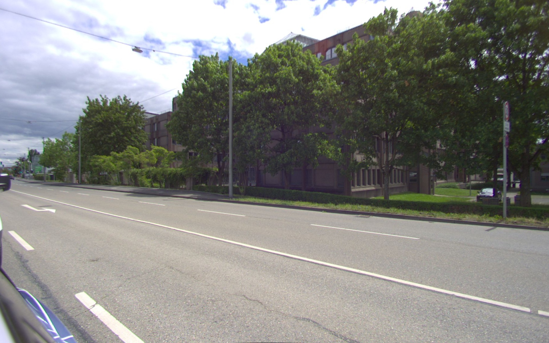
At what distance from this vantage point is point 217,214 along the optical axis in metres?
11.0

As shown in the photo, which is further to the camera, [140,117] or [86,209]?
[140,117]

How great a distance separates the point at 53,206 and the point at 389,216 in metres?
15.6

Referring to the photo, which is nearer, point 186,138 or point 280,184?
point 186,138

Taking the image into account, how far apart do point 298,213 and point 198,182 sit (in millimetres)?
20742

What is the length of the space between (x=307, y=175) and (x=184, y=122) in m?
14.0

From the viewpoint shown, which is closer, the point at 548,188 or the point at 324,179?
the point at 324,179

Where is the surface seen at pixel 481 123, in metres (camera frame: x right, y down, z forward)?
(10.90, -2.36, 14.70)

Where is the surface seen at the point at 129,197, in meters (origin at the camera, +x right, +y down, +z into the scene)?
(-10.34, 1.92, 21.03)

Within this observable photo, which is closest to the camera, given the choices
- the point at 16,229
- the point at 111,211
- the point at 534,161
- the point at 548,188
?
the point at 16,229

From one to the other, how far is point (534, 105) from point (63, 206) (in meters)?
22.7

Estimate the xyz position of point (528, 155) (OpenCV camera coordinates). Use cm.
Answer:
(1578, -87, 1743)

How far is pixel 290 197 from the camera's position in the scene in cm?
2121

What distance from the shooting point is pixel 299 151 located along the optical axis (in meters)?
19.8

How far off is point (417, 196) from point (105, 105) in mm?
47398

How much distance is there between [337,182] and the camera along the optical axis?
93.1ft

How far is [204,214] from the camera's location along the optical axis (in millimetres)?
11261

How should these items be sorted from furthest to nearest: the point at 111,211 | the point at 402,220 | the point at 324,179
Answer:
the point at 324,179
the point at 111,211
the point at 402,220

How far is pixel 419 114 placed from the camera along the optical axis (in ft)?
46.4

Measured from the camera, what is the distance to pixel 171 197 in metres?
20.6

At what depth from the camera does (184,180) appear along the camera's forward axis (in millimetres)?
31090

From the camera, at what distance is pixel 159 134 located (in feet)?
185

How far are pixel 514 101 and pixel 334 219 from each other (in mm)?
12632
